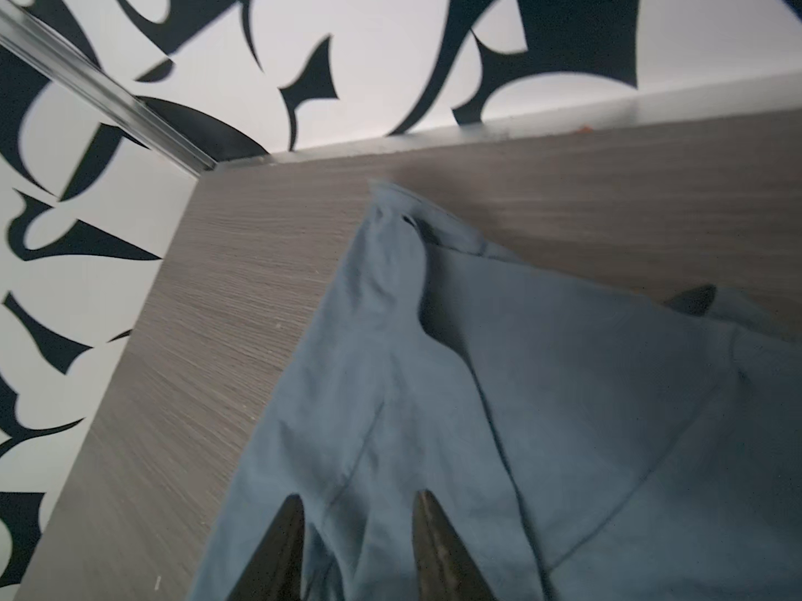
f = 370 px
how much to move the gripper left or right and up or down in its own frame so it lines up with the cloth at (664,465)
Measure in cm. 12.3 cm to the right, 3.7 cm down.
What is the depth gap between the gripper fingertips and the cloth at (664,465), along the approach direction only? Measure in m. 0.041 m.
